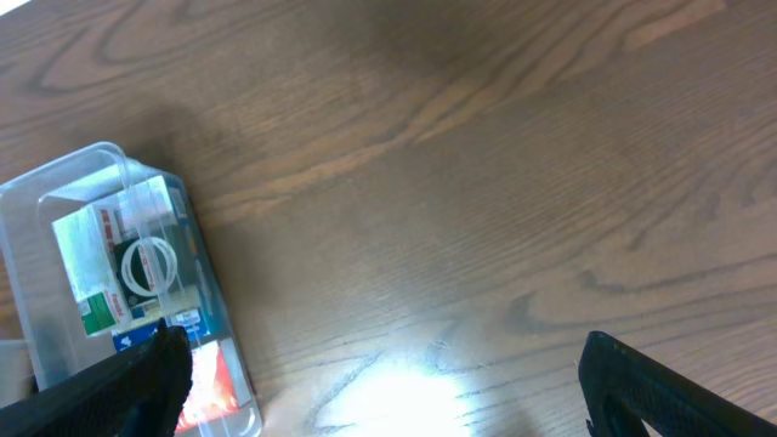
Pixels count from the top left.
hand lateral shift for the container near (95, 174) ... left by 278 millimeters
TCP approach offset of the container near (95, 174) ... 281 millimeters
